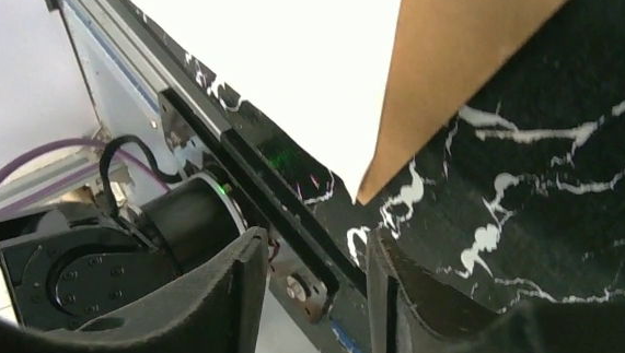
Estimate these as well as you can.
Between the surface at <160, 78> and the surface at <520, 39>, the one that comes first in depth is the surface at <520, 39>.
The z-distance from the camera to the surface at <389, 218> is 20.4 cm.
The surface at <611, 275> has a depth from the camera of 12.8 cm.
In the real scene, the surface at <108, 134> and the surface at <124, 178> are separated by 5.9 cm, point to point.
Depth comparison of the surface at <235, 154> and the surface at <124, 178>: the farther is the surface at <124, 178>.
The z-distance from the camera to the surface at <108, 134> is 61.6 cm.
